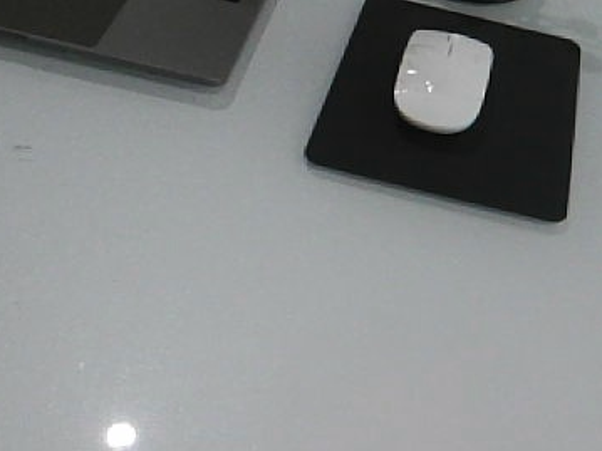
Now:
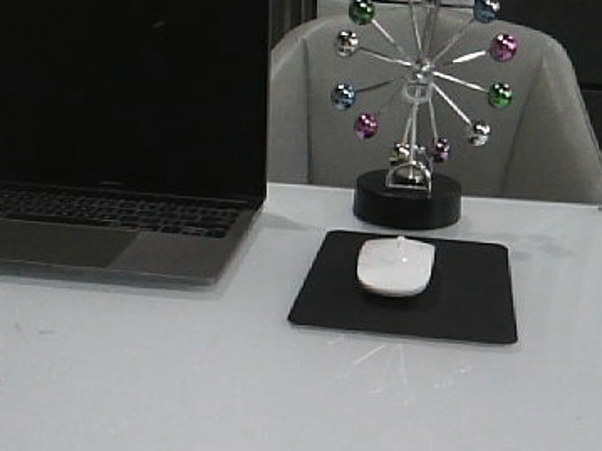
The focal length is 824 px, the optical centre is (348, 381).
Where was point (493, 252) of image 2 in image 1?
[562, 53]
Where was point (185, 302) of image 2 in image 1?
[187, 111]
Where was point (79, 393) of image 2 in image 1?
[60, 255]
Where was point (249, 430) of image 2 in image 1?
[248, 333]
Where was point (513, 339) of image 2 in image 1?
[562, 213]
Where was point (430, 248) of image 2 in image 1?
[487, 54]
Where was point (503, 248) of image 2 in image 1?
[575, 48]
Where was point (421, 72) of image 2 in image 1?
out of view
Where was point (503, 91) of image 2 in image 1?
out of view
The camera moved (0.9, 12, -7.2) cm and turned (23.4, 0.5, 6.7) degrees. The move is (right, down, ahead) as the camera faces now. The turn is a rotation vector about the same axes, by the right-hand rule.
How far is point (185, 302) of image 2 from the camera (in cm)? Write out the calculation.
In image 1: (187, 111)
Lens distortion: small
With the camera's turn undone = (187, 111) rotated by (-23.4, -0.5, -6.7) degrees = (176, 476)
Disparity in y = 476 − 302 = 174 px
Pixels from centre = 476 − 381 = 95 px
Depth = (focal length × move down − pixels from centre × move ahead) / disparity = (824 × 12 − 95 × (-7.2)) / 174 = (9888 − (-684)) / 174 = 10572 / 174 = 60.8 cm
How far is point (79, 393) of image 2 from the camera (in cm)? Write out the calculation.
In image 1: (60, 255)
Lens distortion: small
With the camera's turn undone = (60, 255) rotated by (-23.4, -0.5, -6.7) degrees = (50, 634)
Disparity in y = 634 − 393 = 241 px
Pixels from centre = 634 − 381 = 253 px
Depth = (focal length × move down − pixels from centre × move ahead) / disparity = (824 × 12 − 253 × (-7.2)) / 241 = (9888 − (-1821.6)) / 241 = 11709.6 / 241 = 48.6 cm
